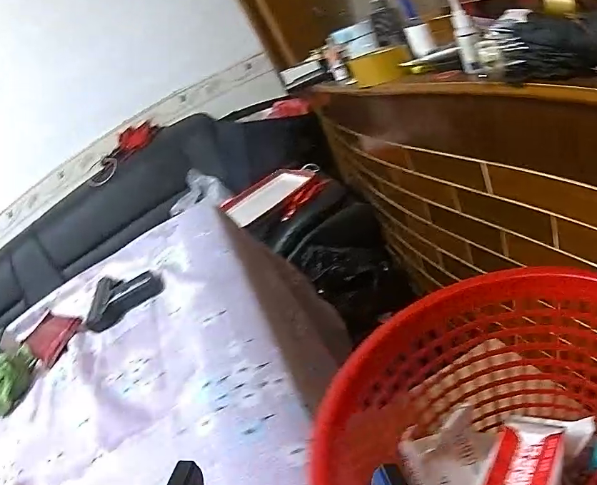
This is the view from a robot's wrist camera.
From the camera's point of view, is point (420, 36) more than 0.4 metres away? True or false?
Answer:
True.
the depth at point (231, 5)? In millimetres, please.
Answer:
It's roughly 1660 millimetres from the lens.
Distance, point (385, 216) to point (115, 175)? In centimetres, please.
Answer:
approx 104.7 centimetres
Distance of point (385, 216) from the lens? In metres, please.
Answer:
Around 1.052 metres.
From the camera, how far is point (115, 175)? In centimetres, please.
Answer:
About 156.1 centimetres from the camera.
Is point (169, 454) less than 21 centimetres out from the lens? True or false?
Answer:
False.
